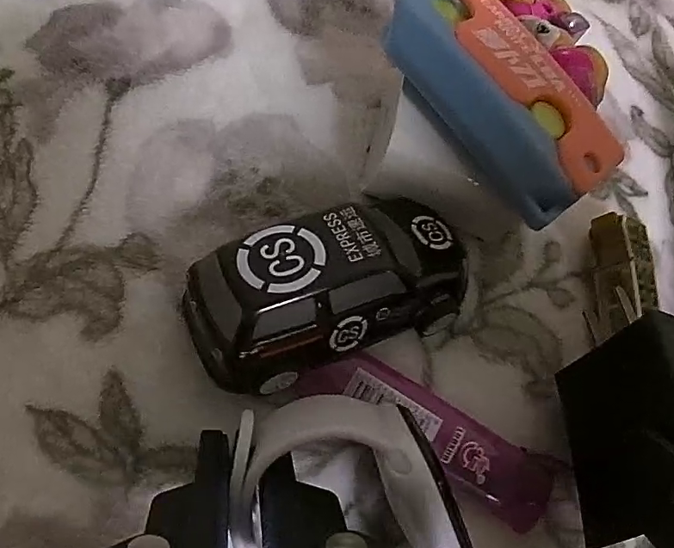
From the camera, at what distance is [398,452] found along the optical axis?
0.11m

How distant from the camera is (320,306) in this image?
4.36 inches

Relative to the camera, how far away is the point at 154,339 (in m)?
0.13

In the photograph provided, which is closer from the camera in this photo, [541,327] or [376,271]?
[376,271]

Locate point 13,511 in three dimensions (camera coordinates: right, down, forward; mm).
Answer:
(-80, 61, 107)

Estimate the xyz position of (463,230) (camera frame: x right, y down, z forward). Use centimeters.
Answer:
(3.8, -1.3, 15.6)

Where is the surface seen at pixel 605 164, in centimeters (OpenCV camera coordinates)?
(6.8, -2.8, 11.9)

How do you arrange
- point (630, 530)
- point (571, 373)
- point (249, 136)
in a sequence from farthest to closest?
point (249, 136) > point (571, 373) > point (630, 530)

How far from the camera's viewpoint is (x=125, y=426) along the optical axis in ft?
0.40

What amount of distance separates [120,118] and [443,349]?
0.379 ft

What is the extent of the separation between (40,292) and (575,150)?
5.56 inches

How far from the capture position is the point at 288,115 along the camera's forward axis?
15.6 cm

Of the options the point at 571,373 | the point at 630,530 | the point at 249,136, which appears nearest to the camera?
the point at 630,530

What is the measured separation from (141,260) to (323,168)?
0.06m

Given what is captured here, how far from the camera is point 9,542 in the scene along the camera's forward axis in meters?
0.10

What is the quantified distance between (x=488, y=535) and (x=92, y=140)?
0.530ft

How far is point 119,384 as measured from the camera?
0.12 meters

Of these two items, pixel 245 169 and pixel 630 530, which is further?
pixel 245 169

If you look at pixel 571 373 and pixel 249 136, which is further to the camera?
pixel 249 136

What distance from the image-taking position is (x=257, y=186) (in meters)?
0.15

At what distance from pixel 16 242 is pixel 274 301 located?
0.259 feet

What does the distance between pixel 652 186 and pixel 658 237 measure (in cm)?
2.2

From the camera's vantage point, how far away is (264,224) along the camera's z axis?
0.14m
